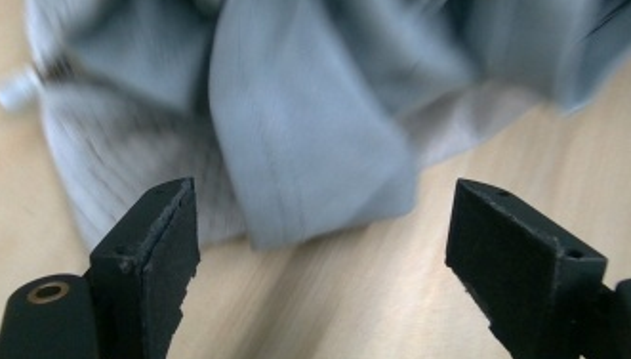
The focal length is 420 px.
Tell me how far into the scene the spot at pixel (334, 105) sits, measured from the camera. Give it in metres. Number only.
0.119
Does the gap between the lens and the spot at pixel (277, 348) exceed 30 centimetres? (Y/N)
N
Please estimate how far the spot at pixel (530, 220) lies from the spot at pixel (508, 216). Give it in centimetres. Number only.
0.4
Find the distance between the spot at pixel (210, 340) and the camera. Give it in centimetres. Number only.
12.8
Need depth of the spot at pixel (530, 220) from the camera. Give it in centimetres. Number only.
7.6
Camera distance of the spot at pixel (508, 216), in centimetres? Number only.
7.8
